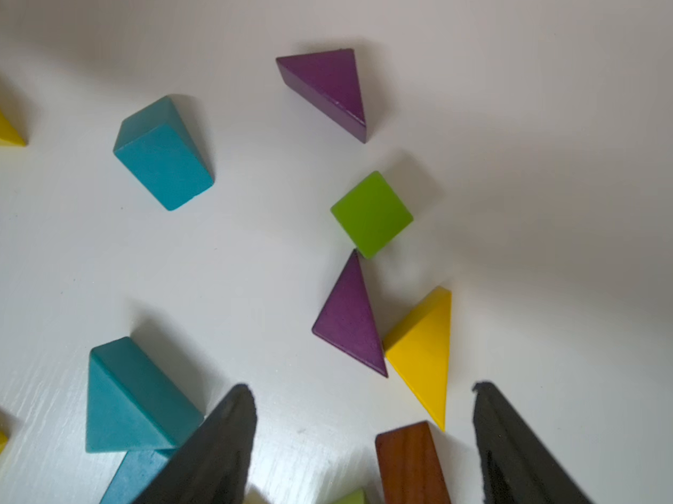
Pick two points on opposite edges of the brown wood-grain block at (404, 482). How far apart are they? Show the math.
Physical size: about 3.0 cm
Edges: (382, 489), (442, 473)
Size in the image = sqrt((442 - 382)^2 + (489 - 473)^2) = 62 px
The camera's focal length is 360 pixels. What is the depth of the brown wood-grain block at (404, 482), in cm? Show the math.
Distance from the camera = focal length * physical size / size in the image = 360 * 3.0 / 62 = 17.4 cm
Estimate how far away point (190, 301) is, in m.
0.193
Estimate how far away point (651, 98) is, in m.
0.221
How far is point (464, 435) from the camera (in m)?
0.190
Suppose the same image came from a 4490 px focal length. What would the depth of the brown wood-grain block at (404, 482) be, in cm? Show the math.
Distance from the camera = focal length * physical size / size in the image = 4490 * 3.0 / 62 = 217.3 cm
